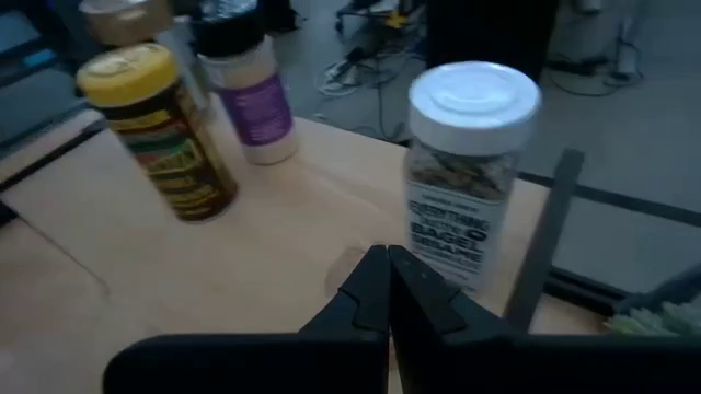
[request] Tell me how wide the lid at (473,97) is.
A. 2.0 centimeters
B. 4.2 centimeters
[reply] B.
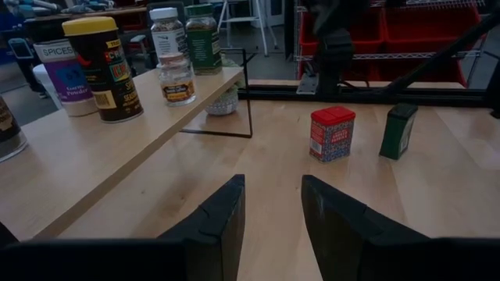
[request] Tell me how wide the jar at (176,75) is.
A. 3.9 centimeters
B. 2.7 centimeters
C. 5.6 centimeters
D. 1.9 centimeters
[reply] A.
